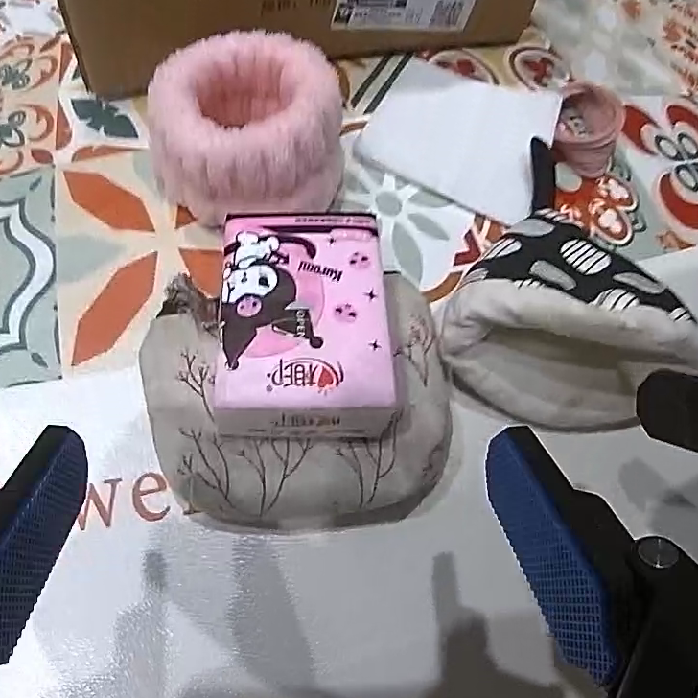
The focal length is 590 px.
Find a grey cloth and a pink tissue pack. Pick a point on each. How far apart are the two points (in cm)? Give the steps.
Grey cloth: at (274, 483), depth: about 15.8 cm
Pink tissue pack: at (306, 358), depth: about 16.2 cm
Offset in the image plane: about 3.6 cm
Depth offset = 16.2 - 15.8 = 0.4 cm
Straight-line distance = sqrt(offset in the image plane^2 + depth offset^2) = sqrt(3.6^2 + 0.4^2) = 3.6 cm
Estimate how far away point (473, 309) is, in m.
0.17
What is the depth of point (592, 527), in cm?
7.7
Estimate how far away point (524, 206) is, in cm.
23.4
